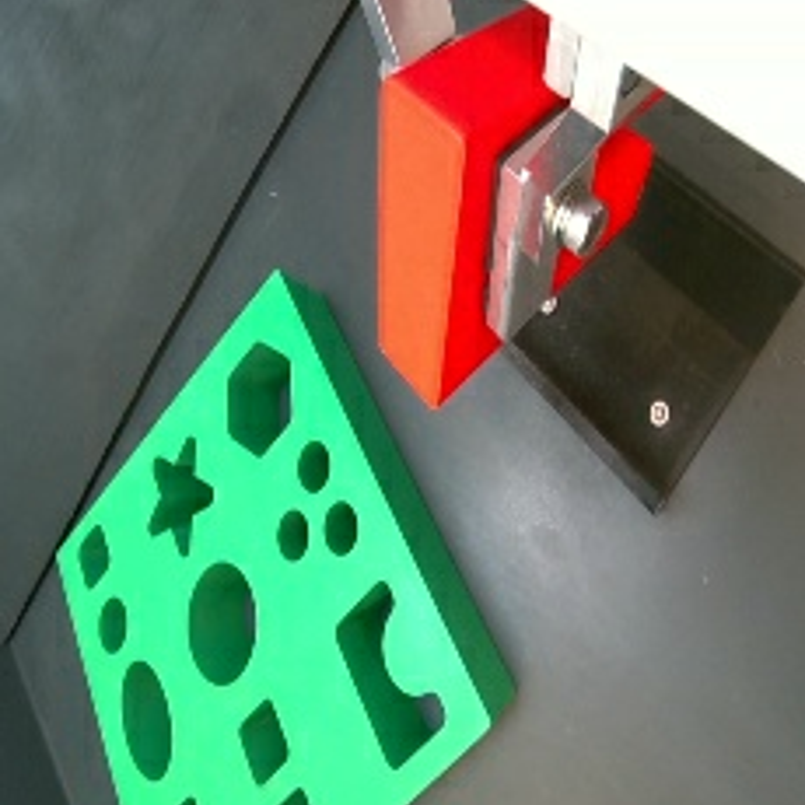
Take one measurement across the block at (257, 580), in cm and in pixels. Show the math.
True span ~ 24.3 cm
Edges: (84, 666), (421, 501)
Apparent span = sqrt((421 - 84)**2 + (666 - 501)**2) = 375 px
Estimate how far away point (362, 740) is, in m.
0.279
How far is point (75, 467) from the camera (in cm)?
43.5
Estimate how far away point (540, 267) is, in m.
0.129
